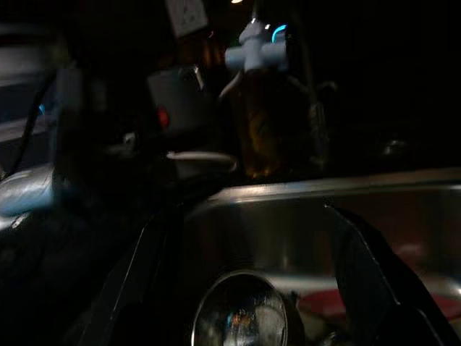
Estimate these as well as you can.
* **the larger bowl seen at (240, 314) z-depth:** 446mm.
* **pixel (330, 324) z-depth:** 441mm.
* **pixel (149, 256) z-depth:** 75mm.
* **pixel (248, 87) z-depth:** 522mm.
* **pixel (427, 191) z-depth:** 428mm.
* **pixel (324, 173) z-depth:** 528mm.
